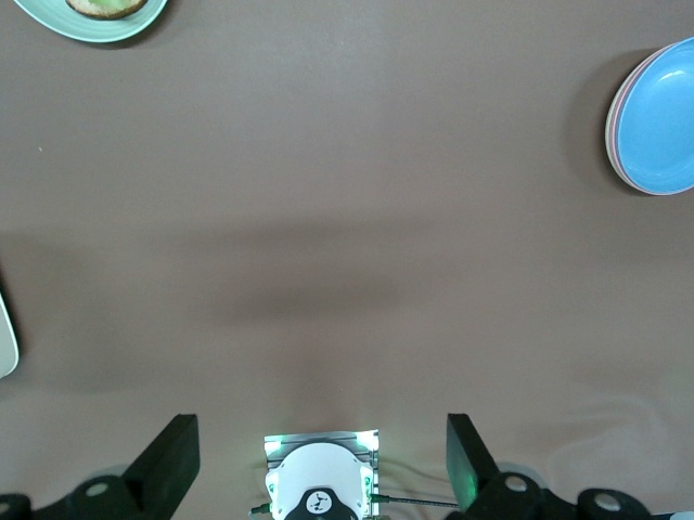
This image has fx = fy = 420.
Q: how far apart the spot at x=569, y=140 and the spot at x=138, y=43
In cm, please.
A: About 57.7 cm apart.
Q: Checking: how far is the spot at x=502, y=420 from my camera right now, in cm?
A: I'd say 73.8 cm.
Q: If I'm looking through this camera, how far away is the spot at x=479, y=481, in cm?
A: I'd say 11.3 cm.
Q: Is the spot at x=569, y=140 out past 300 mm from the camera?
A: Yep.
